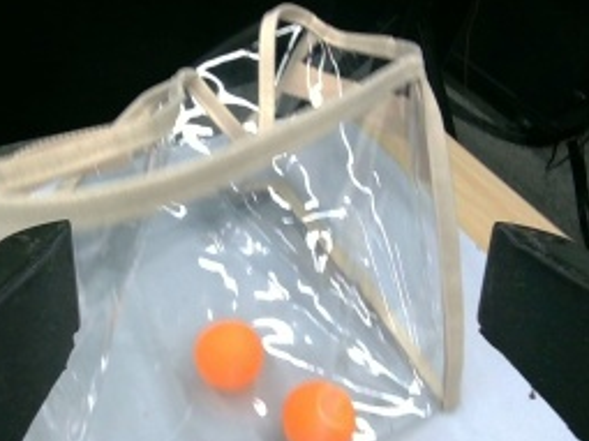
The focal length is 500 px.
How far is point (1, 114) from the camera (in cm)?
120.2
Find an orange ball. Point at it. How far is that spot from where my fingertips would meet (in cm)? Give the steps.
Where the fingertips would meet: at (276, 246), depth ≈ 11.2 cm
Orange ball: at (317, 409), depth ≈ 26.3 cm
Ahead = object depth - fingertip depth = 26.3 - 11.2 = 15.1 cm
Right of the fingertips ≈ 3.3 cm
Down from the fingertips ≈ 9.5 cm
Straight-line distance = sqrt(ahead^2 + right^2 + down^2) = sqrt(15.1^2 + 3.3^2 + 9.5^2) = 18.1 cm
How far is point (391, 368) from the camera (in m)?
0.319
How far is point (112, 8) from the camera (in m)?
1.161
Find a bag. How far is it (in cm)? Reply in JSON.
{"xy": [257, 204], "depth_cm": 40.3}
